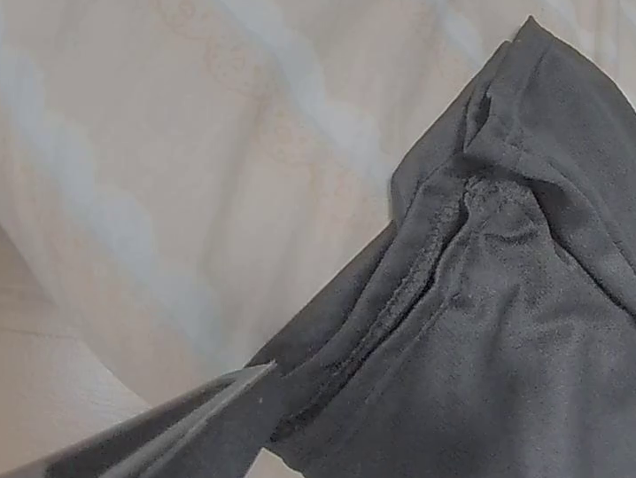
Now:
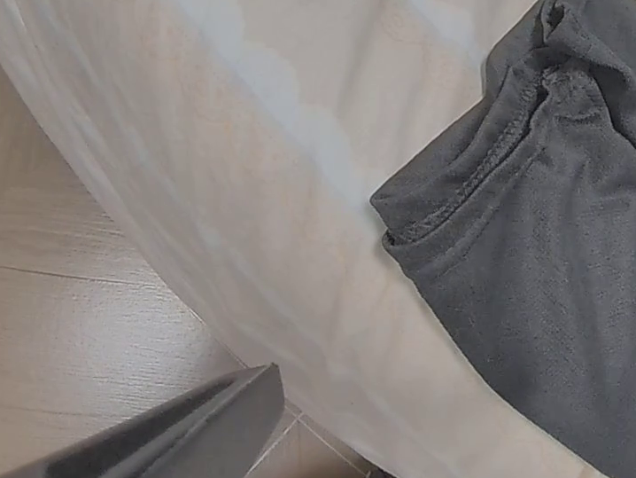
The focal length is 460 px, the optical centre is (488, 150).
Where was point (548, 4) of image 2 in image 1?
[480, 90]
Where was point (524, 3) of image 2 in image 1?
[451, 90]
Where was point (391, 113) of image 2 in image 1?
[268, 261]
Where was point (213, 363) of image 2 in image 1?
hidden
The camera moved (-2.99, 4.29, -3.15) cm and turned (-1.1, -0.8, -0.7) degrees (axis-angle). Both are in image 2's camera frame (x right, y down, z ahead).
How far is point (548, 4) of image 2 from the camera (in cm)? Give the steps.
Same point in image 1: (480, 90)
Lens distortion: small
Without the rotation = (480, 90) rotated by (1.1, 0.8, 0.7) degrees = (487, 81)
Parallax in y = 81 − 4 = 77 px
Pixels from centre = 81 − 150 = -69 px
Depth = (focal length × move down − pixels from centre × move ahead) ÷ parallax = (460 × 4.29 − (-69) × (-3.15)) ÷ 77 = (1973.4 − 217.35) ÷ 77 = 1756.05 ÷ 77 = 22.8 cm
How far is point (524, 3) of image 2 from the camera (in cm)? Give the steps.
Same point in image 1: (451, 90)
Lens distortion: small
Without the rotation = (451, 90) rotated by (1.1, 0.8, 0.7) degrees = (458, 81)
Parallax in y = 81 − 3 = 78 px
Pixels from centre = 81 − 150 = -69 px
Depth = (focal length × move down − pixels from centre × move ahead) ÷ parallax = (460 × 4.29 − (-69) × (-3.15)) ÷ 78 = (1973.4 − 217.35) ÷ 78 = 1756.05 ÷ 78 = 22.5 cm
